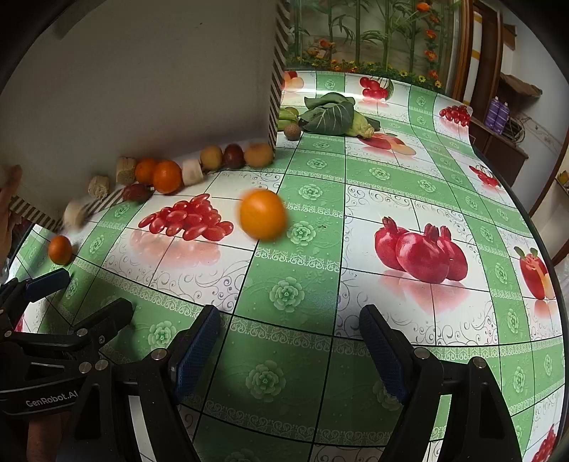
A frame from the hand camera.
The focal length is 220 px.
**Question:** Report the depth value at point [464, 218]. Use inches. Number only.
**Answer:** 6.8

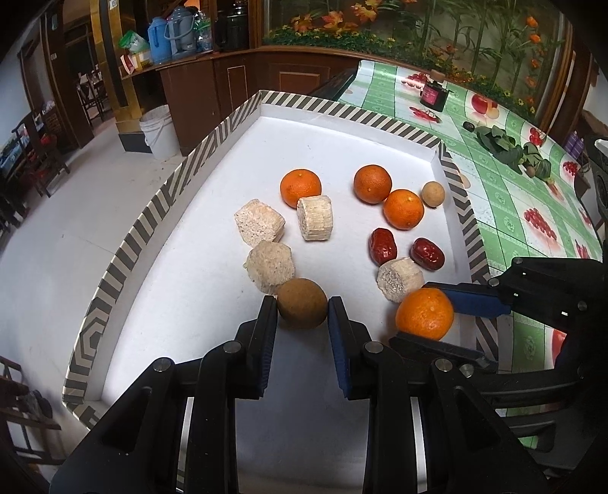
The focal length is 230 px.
**Question:** Report the depth value at point [382, 385]. Use inches. Number only.
**Answer:** 2.3

